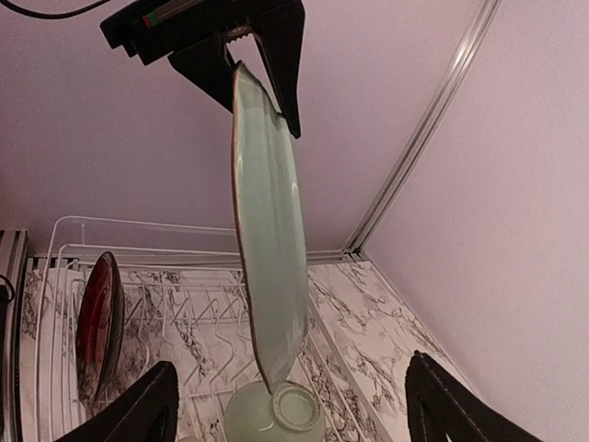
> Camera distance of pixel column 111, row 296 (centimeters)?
23.6 centimeters or so.
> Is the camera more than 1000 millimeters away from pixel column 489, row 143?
No.
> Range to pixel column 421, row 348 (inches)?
Around 21.8 inches.
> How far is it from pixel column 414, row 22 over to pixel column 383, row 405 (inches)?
Close to 25.6 inches.
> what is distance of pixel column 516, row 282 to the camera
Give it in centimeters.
It's about 47.8 centimeters away.
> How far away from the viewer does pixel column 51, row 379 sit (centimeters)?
That's 25.6 centimeters.
